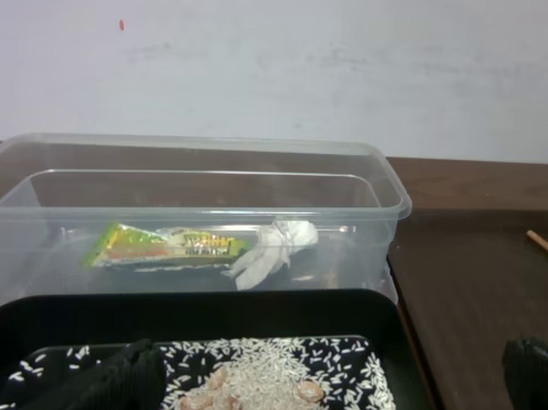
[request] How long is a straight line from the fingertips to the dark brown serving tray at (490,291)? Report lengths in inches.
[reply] ~12.1 inches
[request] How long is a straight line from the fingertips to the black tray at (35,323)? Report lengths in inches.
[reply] ~10.2 inches
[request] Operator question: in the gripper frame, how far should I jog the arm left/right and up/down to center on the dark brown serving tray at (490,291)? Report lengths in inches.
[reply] right 5.7 inches, down 5.8 inches
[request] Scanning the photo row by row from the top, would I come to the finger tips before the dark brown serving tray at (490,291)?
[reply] no
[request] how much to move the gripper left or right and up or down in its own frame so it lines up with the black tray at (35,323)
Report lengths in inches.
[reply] left 7.8 inches, down 4.1 inches
